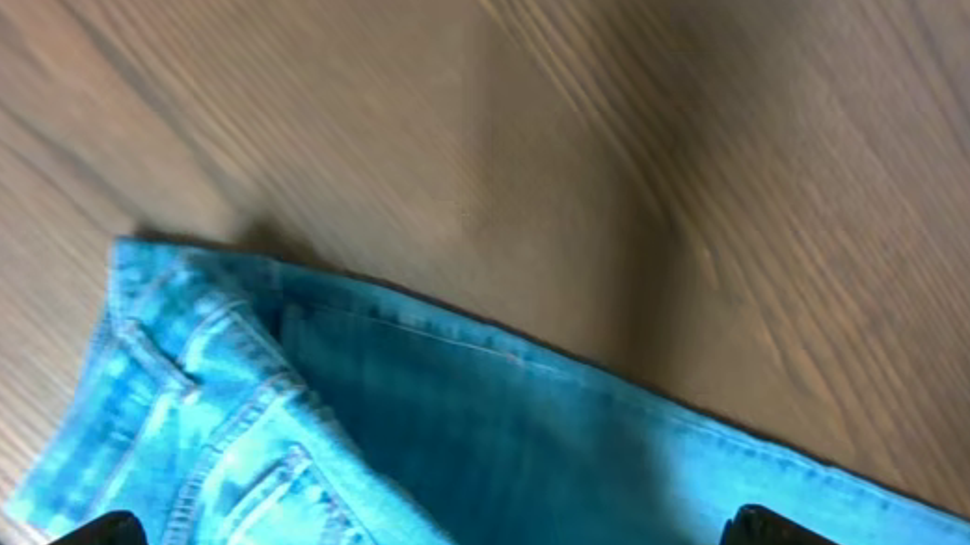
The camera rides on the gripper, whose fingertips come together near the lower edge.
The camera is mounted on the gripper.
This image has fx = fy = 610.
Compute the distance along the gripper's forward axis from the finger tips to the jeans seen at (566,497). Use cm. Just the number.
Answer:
24.5
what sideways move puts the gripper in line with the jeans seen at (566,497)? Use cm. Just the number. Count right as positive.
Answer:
+8.8
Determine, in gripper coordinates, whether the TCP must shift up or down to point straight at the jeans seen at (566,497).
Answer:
down
